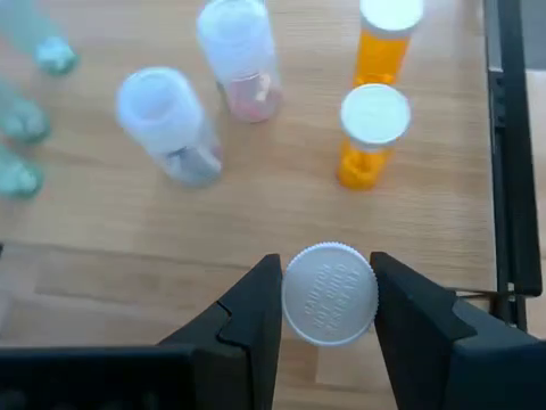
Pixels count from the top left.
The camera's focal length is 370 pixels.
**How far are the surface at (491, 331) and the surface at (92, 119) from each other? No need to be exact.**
roughly 23 centimeters

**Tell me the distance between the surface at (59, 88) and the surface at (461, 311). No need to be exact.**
Looks like 25 centimeters.

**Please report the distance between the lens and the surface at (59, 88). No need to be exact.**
I'd estimate 23 centimeters.

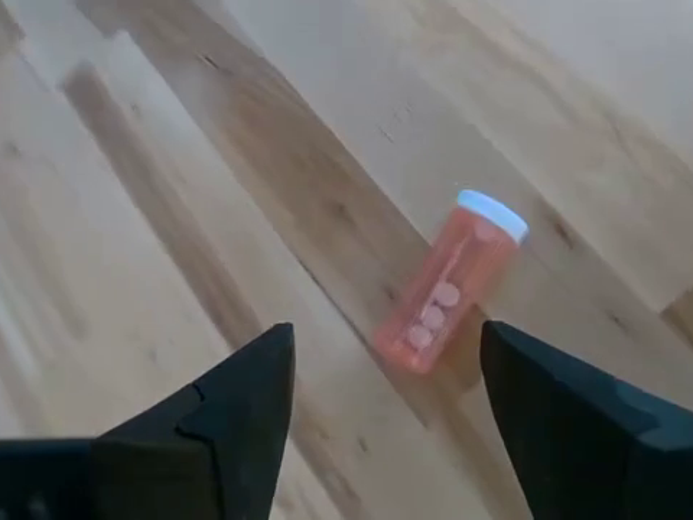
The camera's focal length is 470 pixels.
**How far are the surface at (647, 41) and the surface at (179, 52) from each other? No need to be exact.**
roughly 20 centimeters

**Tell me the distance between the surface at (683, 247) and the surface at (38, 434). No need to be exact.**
Looks like 27 centimeters.

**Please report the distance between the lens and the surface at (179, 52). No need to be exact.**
I'd estimate 22 centimeters.

